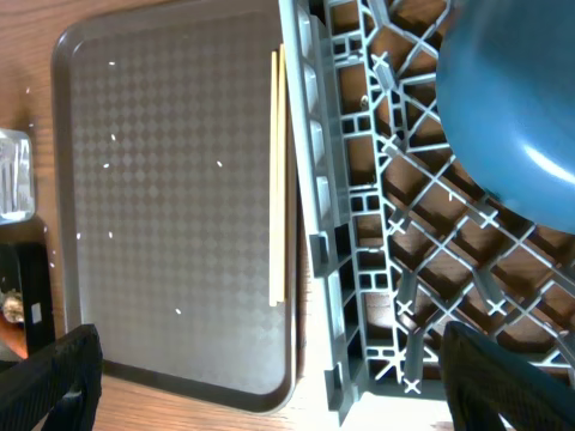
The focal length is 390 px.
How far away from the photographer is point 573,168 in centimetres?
20.2

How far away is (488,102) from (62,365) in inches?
8.91

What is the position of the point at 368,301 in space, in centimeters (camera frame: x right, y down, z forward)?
(7.1, 7.6, 34.8)

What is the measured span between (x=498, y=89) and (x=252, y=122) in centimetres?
22.1

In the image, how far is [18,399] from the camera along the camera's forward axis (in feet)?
0.23

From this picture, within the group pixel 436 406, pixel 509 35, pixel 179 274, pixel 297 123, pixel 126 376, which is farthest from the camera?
pixel 126 376

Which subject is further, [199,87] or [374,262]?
[199,87]

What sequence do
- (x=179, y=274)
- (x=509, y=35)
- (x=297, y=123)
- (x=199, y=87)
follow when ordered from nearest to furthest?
(x=509, y=35) < (x=297, y=123) < (x=199, y=87) < (x=179, y=274)

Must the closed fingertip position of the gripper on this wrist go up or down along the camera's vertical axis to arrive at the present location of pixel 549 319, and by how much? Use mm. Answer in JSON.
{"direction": "down", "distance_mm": 46}

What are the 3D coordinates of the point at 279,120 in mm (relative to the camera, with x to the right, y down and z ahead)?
(-8, -88, 361)

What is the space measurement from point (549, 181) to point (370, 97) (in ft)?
0.50

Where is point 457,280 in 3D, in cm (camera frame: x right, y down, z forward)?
(13.9, 5.4, 32.5)

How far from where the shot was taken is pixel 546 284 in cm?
29.3

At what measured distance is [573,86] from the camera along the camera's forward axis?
19.5 cm

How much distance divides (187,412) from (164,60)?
0.39 metres

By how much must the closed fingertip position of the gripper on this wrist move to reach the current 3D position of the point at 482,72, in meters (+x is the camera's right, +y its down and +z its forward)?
(0.109, -0.112, 0.119)

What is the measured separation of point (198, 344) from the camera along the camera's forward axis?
419 millimetres

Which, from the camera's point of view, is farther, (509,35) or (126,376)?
(126,376)

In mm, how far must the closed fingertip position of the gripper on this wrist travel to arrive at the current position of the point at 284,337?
301

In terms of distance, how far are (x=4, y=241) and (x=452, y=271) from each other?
0.55 meters

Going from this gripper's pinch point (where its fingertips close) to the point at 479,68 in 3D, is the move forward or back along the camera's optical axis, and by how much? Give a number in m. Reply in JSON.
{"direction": "forward", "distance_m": 0.120}

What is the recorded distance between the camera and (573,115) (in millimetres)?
197

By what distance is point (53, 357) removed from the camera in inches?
3.16

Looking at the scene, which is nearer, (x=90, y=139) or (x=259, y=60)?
(x=259, y=60)

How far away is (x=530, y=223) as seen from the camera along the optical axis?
28.8 cm

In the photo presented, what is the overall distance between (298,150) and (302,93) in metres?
0.04

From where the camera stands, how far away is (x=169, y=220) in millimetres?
417
